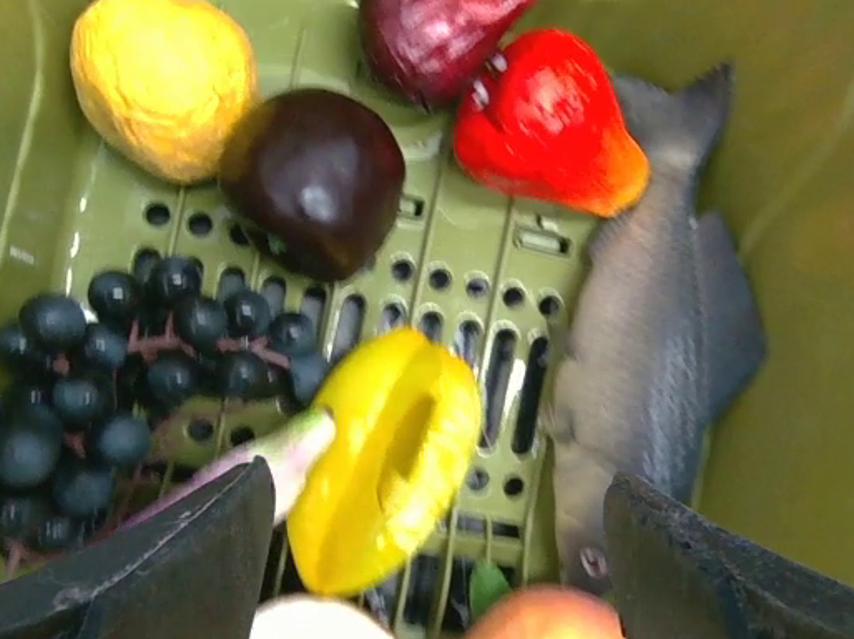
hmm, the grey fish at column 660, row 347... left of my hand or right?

Right

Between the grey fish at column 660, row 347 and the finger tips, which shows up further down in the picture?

The finger tips

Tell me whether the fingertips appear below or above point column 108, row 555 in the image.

Above

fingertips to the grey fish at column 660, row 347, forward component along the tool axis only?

Approx. 10.2 centimetres

